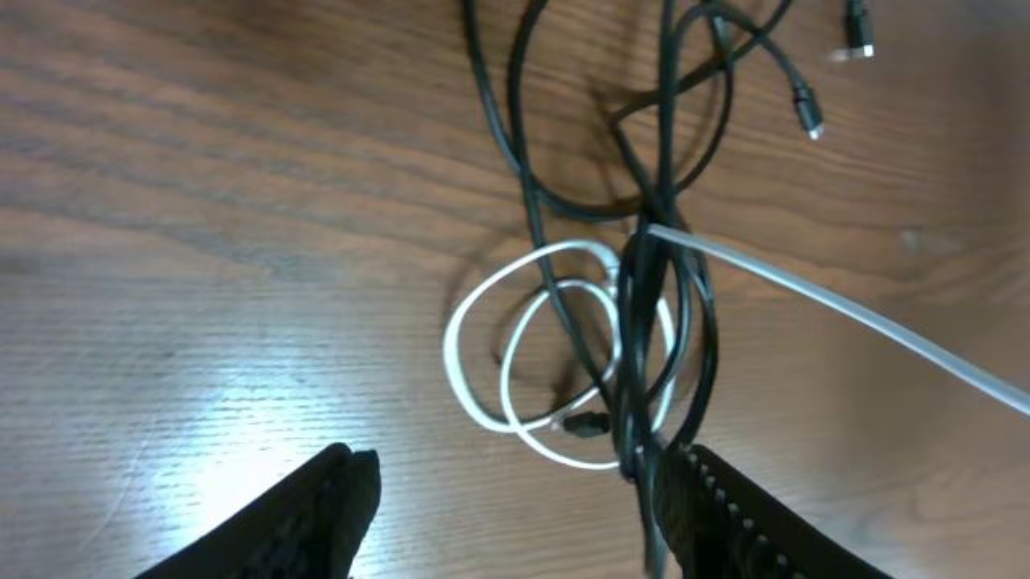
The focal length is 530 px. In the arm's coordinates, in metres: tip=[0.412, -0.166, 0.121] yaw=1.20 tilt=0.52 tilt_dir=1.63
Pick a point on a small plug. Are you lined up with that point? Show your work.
Small plug: at (807, 105)
Going straight down, the gripper lands at: (365, 305)
Gap right in the image ≈ 0.234 m
Gap up in the image ≈ 0.086 m
Image right, in the arm's axes = (cos(yaw), sin(yaw)) = (cos(1.20), sin(1.20)) = (0.362, 0.932)
Image up, in the arm's axes = (-sin(yaw), cos(yaw)) = (-0.932, 0.362)
Move = gap right × image right + gap up × image up = 0.234 × (0.362, 0.932) + 0.086 × (-0.932, 0.362) = (0.005, 0.249) m
Goal = tip + move = (0.412, -0.166) + (0.005, 0.249) = (0.417, 0.083) m
Length of the move = √(0.005² + 0.249²) = 0.249 m
Lined up (within 0.02 m)? 0.249 ≥ 0.02, so no
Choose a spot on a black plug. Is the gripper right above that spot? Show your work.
Black plug: at (866, 47)
Going straight down, the gripper lands at: (365, 305)
Gap right in the image ≈ 0.277 m
Gap up in the image ≈ 0.118 m
Image right, in the arm's axes = (cos(yaw), sin(yaw)) = (cos(1.20), sin(1.20)) = (0.362, 0.932)
Image up, in the arm's axes = (-sin(yaw), cos(yaw)) = (-0.932, 0.362)
Move = gap right × image right + gap up × image up = 0.277 × (0.362, 0.932) + 0.118 × (-0.932, 0.362) = (-0.010, 0.301) m
Goal = tip + move = (0.412, -0.166) + (-0.010, 0.301) = (0.402, 0.135) m
Length of the move = √((-0.010)² + 0.301²) = 0.301 m
Lined up (within 0.02 m)? 0.301 ≥ 0.02, so no
